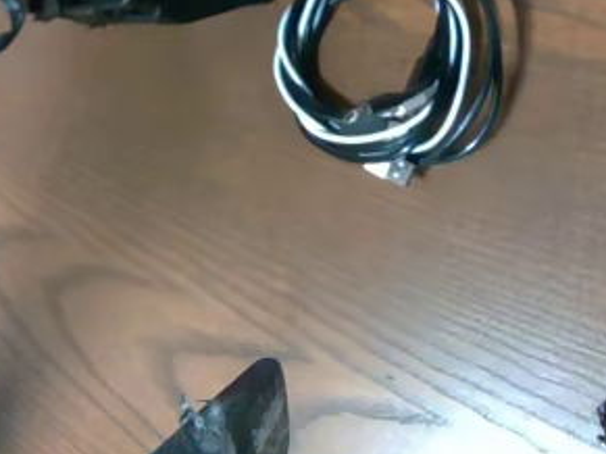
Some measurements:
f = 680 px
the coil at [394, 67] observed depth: 35.0 cm
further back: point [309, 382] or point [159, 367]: Point [159, 367]
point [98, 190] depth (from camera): 48.0 cm
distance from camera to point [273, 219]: 38.9 cm
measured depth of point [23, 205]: 52.7 cm
